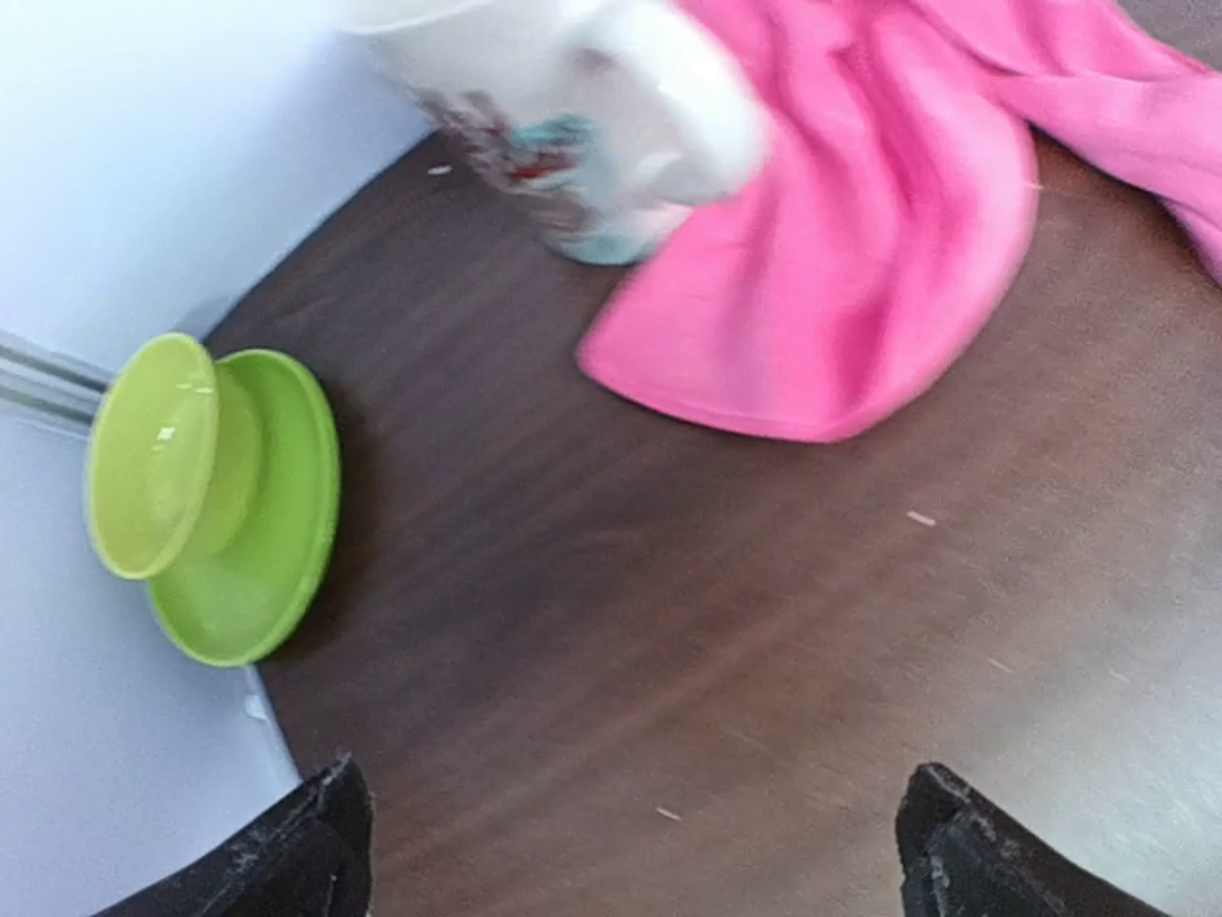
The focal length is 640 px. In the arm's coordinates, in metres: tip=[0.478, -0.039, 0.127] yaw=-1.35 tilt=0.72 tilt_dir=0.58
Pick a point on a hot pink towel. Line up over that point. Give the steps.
Hot pink towel: pixel (812, 300)
Going straight down, the gripper lands at: (736, 718)
Error right in the picture ≈ 0.033 m
Error up in the picture ≈ 0.137 m
Picture right, in the arm's axes = (cos(yaw), sin(yaw)) = (cos(-1.35), sin(-1.35)) = (0.219, -0.976)
Picture up, in the arm's axes = (-sin(yaw), cos(yaw)) = (0.976, 0.219)
Move = error right × picture right + error up × picture up = 0.033 × (0.219, -0.976) + 0.137 × (0.976, 0.219) = (0.141, -0.002) m
New position = tip + move = (0.478, -0.039) + (0.141, -0.002) = (0.619, -0.041) m
Distance to move = √(0.141² + (-0.002)²) = 0.141 m
Lined up before the move (within 0.02 m)? 0.141 ≥ 0.02, so no
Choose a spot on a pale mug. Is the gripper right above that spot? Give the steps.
Pale mug: pixel (604, 113)
Going straight down, the gripper lands at: (736, 718)
Error right in the picture ≈ -0.015 m
Error up in the picture ≈ 0.161 m
Picture right, in the arm's axes = (cos(yaw), sin(yaw)) = (cos(-1.35), sin(-1.35)) = (0.219, -0.976)
Picture up, in the arm's axes = (-sin(yaw), cos(yaw)) = (0.976, 0.219)
Move = error right × picture right + error up × picture up = -0.015 × (0.219, -0.976) + 0.161 × (0.976, 0.219) = (0.154, 0.050) m
New position = tip + move = (0.478, -0.039) + (0.154, 0.050) = (0.632, 0.011) m
Distance to move = √(0.154² + 0.050²) = 0.162 m
Lined up (within 0.02 m)? 0.162 ≥ 0.02, so no
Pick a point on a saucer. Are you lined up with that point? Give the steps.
Saucer: pixel (231, 602)
Going straight down, the gripper lands at: (736, 718)
Error right in the picture ≈ -0.231 m
Error up in the picture ≈ 0.032 m
Picture right, in the arm's axes = (cos(yaw), sin(yaw)) = (cos(-1.35), sin(-1.35)) = (0.219, -0.976)
Picture up, in the arm's axes = (-sin(yaw), cos(yaw)) = (0.976, 0.219)
Move = error right × picture right + error up × picture up = -0.231 × (0.219, -0.976) + 0.032 × (0.976, 0.219) = (-0.019, 0.232) m
New position = tip + move = (0.478, -0.039) + (-0.019, 0.232) = (0.459, 0.193) m
Distance to move = √((-0.019)² + 0.232²) = 0.233 m
Lined up (within 0.02 m)? 0.233 ≥ 0.02, so no
